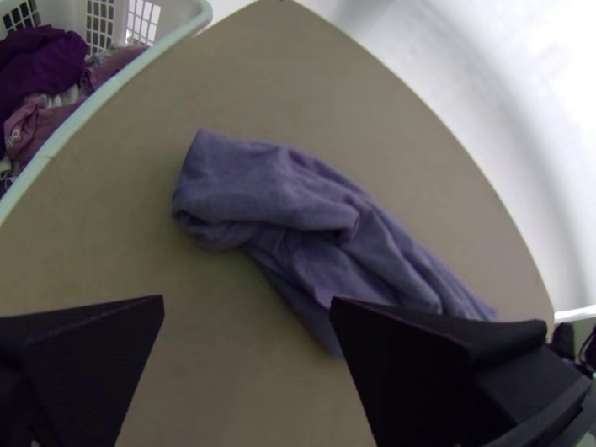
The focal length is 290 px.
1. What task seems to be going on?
The robot seems to be handling laundry, perhaps picking up or folding a crumpled purple cloth.
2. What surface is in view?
It is a plain, flat tan or beige surface with a curved-looking edge.
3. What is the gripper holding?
The gripper's jaws are open and don't appear to be holding anything.
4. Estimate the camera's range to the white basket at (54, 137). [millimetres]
The white basket at (54, 137) sits 193 millimetres from the camera.
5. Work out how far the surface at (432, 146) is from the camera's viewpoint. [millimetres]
The range from the camera to the surface at (432, 146) is 434 millimetres.
